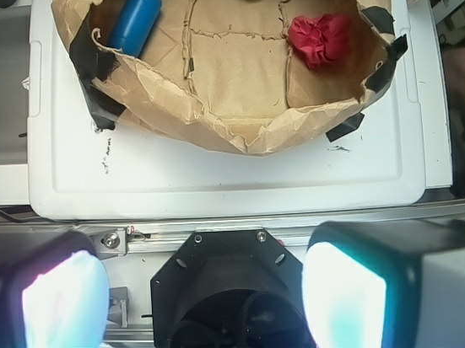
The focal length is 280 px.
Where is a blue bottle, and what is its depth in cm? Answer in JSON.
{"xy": [143, 6], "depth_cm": 26.3}
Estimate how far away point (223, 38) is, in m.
0.292
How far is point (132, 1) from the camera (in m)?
0.262
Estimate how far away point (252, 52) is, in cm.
29.1
